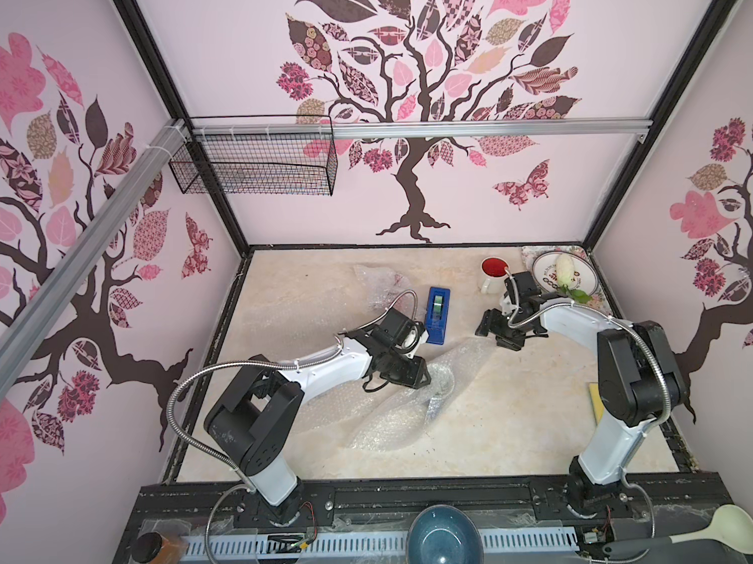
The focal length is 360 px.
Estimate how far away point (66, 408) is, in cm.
61.3
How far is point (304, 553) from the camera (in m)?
0.705
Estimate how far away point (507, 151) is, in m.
1.035
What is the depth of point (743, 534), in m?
0.714
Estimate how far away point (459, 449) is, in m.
0.825
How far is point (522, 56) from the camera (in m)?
0.830
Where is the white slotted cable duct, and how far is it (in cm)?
(375, 542), 71.4 cm
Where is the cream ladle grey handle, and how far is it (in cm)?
(734, 527), 71.4 cm
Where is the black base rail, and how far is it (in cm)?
(683, 509), 74.5 cm
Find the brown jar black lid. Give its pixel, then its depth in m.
(159, 551), 0.631 m
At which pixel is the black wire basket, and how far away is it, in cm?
(287, 164), 80.6 cm
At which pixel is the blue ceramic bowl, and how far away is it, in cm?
(439, 534), 71.0 cm
